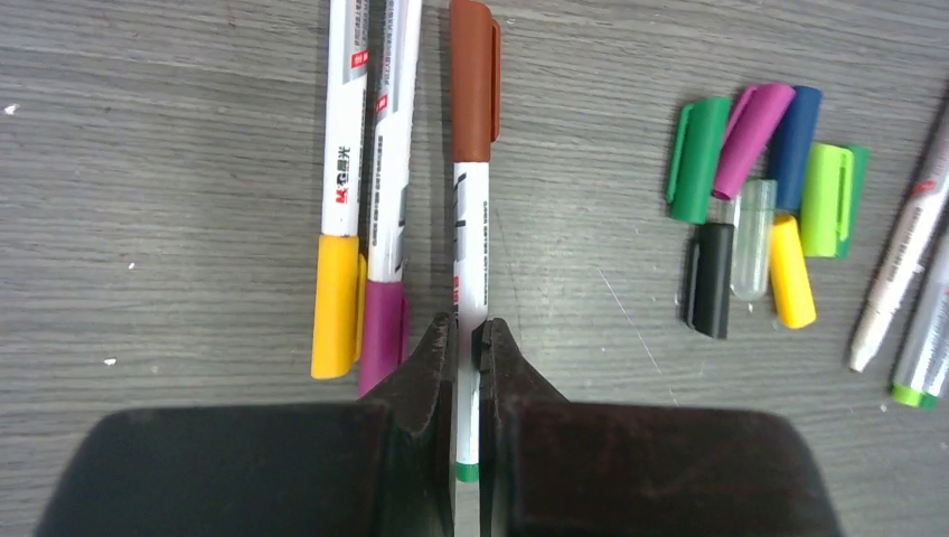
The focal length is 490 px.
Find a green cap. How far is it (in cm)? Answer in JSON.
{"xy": [703, 120], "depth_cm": 15.6}
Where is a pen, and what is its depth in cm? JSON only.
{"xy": [386, 307], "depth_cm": 14.1}
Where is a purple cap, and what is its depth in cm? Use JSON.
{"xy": [755, 114], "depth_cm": 16.1}
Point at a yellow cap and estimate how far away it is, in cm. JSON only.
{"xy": [340, 265], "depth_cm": 13.5}
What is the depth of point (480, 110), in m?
0.13
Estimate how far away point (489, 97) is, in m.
0.13
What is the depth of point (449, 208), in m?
0.15
